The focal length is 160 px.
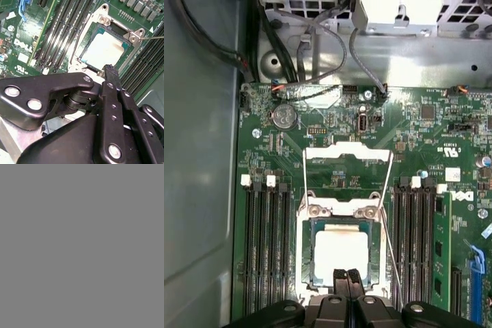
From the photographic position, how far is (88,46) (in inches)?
8.18

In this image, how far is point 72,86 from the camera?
4.00 inches

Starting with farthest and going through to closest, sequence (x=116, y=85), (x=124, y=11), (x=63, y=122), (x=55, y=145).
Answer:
(x=63, y=122), (x=124, y=11), (x=116, y=85), (x=55, y=145)

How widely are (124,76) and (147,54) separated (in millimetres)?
44

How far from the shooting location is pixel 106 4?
18.4 centimetres

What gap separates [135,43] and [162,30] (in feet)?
0.12

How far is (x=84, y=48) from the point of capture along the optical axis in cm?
21.4

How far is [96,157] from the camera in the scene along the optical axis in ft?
0.20

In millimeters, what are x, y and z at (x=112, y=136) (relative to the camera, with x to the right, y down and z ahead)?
(14, 25, 69)

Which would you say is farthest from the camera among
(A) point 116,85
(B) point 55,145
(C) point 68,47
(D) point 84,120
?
(C) point 68,47

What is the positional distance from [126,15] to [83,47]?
2.70 inches

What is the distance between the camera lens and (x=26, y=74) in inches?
9.70

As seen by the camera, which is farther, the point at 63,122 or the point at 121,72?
the point at 63,122

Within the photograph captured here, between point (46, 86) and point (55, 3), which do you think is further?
point (55, 3)

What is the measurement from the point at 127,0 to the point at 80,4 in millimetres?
55

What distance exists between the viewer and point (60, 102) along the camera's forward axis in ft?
0.35

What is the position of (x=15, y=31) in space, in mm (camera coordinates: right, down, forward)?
(-87, -66, 215)

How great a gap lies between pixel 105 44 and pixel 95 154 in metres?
0.16

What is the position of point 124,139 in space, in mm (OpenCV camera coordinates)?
(20, 27, 71)

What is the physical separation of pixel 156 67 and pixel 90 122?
0.17 m

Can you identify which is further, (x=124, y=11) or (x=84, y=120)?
(x=124, y=11)

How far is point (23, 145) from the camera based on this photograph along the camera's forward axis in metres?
0.07

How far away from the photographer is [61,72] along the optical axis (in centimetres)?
23.9
